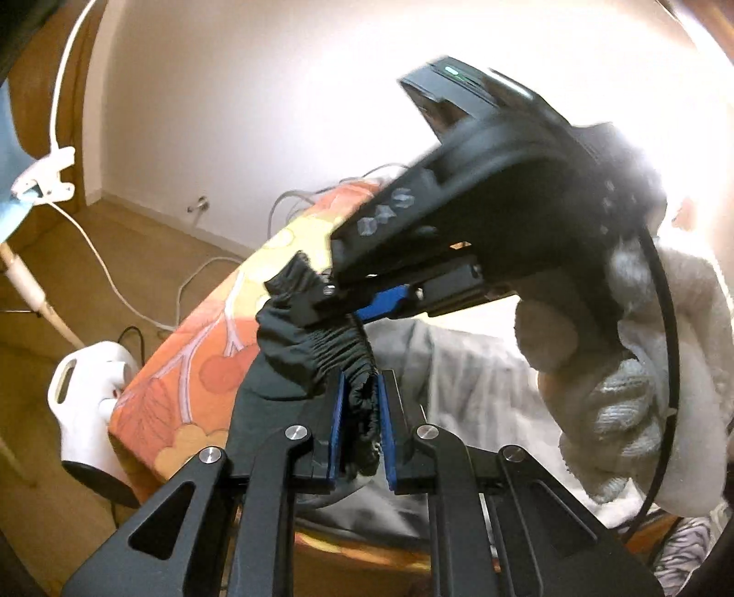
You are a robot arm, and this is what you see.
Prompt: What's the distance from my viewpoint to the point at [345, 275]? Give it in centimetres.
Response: 9.8

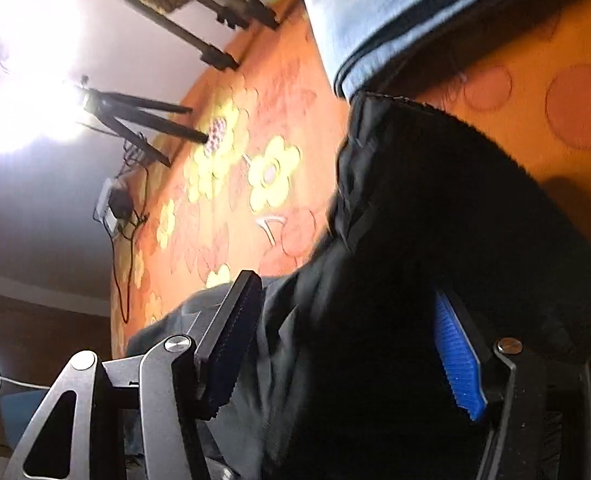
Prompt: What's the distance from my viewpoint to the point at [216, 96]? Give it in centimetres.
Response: 42.5

